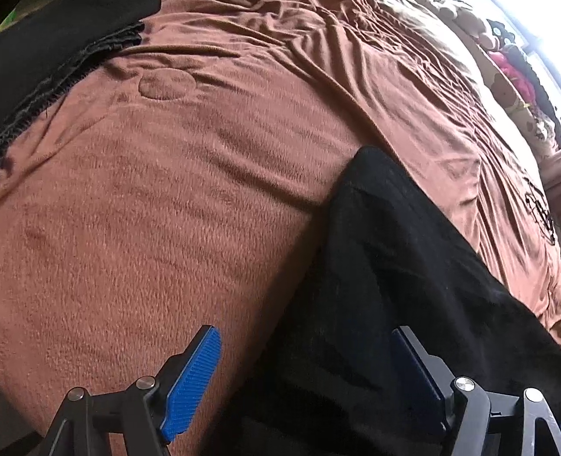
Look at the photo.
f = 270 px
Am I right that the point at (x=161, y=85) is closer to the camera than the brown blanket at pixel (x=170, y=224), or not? No
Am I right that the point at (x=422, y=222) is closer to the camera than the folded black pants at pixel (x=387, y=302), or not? No
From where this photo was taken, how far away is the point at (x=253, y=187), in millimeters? 203 millimeters
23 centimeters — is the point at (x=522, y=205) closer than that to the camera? No
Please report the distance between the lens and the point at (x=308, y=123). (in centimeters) 25.5 centimeters
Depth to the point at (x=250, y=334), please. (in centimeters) 15.8 centimeters
